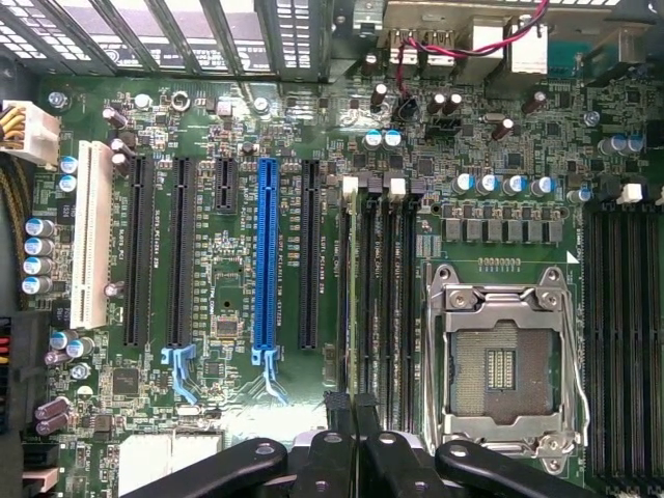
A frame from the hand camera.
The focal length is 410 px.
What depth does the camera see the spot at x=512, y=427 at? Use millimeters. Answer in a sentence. It's about 200 mm away.
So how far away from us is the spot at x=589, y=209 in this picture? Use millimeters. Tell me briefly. Depth: 210 mm.
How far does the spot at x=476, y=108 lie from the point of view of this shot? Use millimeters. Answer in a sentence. I'd estimate 213 mm.
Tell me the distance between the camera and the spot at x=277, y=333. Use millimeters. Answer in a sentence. It's roughly 203 mm from the lens.
